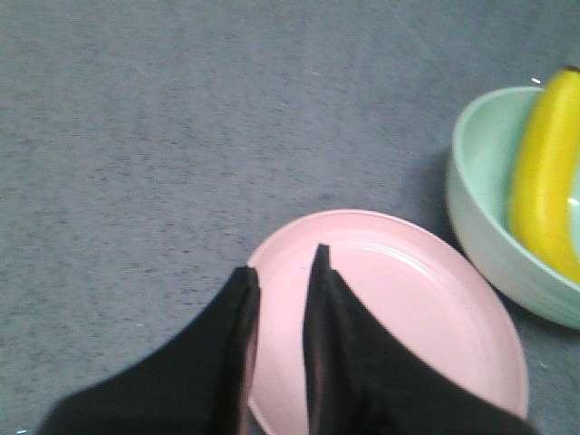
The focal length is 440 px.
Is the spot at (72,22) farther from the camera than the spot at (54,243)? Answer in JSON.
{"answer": true}
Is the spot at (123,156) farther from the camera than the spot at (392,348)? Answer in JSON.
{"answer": true}
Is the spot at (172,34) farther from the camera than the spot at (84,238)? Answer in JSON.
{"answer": true}
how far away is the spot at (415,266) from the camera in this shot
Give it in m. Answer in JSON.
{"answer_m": 0.355}
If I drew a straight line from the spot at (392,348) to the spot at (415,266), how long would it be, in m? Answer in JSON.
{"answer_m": 0.288}
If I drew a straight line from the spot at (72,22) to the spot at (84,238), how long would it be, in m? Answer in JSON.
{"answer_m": 0.301}
